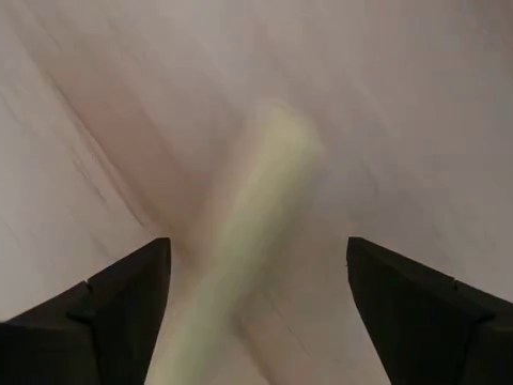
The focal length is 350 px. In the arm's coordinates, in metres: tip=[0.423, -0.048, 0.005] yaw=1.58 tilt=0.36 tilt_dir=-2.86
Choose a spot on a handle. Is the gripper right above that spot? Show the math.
Handle: at (246, 235)
Where the gripper would land: (261, 250)
Error right in the picture ≈ -0.006 m
Error up in the picture ≈ 0.005 m
Picture right, in the arm's axes = (cos(yaw), sin(yaw)) = (cos(1.58), sin(1.58)) = (-0.009, 1.000)
Picture up, in the arm's axes = (-sin(yaw), cos(yaw)) = (-1.000, -0.009)
Move = error right · picture right + error up · picture up = -0.006 · (-0.009, 1.000) + 0.005 · (-1.000, -0.009) = (-0.005, -0.006) m
Target = tip + move = (0.423, -0.048) + (-0.005, -0.006) = (0.418, -0.054) m
Distance to move = √((-0.005)² + (-0.006)²) = 0.008 m
Lined up (within 0.02 m)? 0.008 < 0.02, so yes
